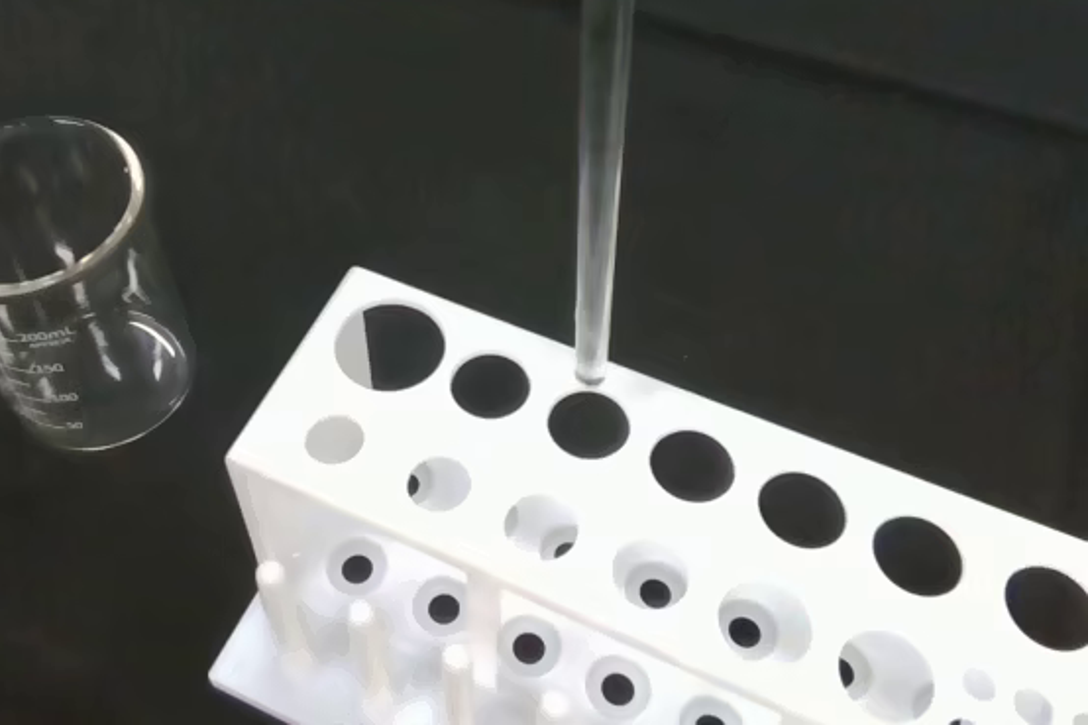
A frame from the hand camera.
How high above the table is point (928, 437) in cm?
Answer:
0.0 cm
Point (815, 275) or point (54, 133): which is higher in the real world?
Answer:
point (54, 133)
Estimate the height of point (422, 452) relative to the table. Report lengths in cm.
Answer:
9.0 cm
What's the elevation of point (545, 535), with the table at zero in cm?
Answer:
7.4 cm
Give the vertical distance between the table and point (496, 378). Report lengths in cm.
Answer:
8.3 cm
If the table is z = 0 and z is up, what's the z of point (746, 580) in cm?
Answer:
9.0 cm
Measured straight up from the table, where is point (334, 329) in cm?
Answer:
8.9 cm
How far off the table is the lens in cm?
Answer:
37.2 cm
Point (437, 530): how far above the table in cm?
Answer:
9.0 cm
